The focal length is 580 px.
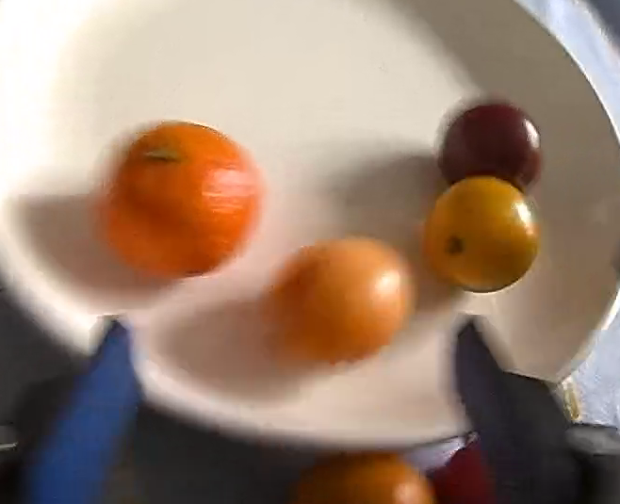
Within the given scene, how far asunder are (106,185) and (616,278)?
16.8 centimetres

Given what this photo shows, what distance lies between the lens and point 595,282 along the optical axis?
0.615 ft

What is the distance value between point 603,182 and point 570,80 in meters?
0.058

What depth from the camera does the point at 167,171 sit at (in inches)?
5.79

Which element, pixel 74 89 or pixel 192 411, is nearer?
pixel 192 411

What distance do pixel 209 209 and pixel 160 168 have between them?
0.056 ft

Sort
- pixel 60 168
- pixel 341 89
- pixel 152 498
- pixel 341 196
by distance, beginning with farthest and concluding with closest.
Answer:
pixel 341 89 → pixel 341 196 → pixel 60 168 → pixel 152 498

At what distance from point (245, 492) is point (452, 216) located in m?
0.103

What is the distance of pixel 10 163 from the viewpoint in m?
0.163

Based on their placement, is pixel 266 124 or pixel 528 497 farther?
pixel 266 124

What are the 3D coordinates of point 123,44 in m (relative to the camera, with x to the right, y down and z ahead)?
(-0.076, -0.083, 0.216)

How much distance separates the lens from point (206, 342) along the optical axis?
165mm

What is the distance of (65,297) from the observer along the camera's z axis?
14.1 cm

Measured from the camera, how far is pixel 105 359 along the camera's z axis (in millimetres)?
98

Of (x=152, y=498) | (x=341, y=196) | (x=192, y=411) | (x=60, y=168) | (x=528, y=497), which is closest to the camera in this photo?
(x=528, y=497)

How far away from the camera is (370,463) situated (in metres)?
0.138

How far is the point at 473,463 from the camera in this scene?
15.6 centimetres

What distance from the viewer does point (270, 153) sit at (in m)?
0.211

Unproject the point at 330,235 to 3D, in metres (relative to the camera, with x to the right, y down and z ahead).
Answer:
(0.007, -0.005, 0.199)

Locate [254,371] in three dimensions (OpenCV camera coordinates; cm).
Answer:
(-1.5, 3.4, 16.3)

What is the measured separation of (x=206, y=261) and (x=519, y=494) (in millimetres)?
108

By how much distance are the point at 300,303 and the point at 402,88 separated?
0.135 meters
